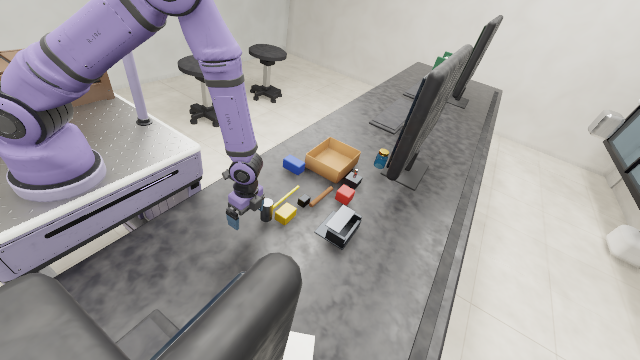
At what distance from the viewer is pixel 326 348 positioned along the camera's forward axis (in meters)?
0.70

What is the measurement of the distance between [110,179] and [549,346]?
7.698 ft

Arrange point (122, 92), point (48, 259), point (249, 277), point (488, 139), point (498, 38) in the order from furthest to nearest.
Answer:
point (498, 38)
point (122, 92)
point (488, 139)
point (48, 259)
point (249, 277)

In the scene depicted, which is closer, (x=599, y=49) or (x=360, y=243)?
(x=360, y=243)

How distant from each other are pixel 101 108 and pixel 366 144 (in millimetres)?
1179

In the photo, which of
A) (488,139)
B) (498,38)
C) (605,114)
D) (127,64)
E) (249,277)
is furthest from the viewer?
(498,38)

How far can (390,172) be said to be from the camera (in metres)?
1.04

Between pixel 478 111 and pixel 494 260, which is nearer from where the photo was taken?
pixel 494 260

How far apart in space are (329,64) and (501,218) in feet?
11.77

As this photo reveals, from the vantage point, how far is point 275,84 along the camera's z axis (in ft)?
12.66

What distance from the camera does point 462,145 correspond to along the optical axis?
1711 millimetres

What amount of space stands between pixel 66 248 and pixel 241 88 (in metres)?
0.63

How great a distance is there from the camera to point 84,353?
0.815ft

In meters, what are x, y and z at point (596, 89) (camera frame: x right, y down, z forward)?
(3.170, -1.037, 3.133)

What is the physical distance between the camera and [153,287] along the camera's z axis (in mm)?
736

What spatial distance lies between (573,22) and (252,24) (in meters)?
4.01

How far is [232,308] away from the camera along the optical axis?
20.4cm

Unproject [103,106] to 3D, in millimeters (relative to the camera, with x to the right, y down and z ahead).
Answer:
(-811, -275, 1024)

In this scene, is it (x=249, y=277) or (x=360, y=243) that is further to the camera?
(x=360, y=243)

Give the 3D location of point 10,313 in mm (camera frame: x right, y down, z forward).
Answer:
(-295, 127, 260)

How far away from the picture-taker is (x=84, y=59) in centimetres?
51.7

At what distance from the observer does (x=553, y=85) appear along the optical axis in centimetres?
331.4

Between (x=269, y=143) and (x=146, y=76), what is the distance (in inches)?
70.91
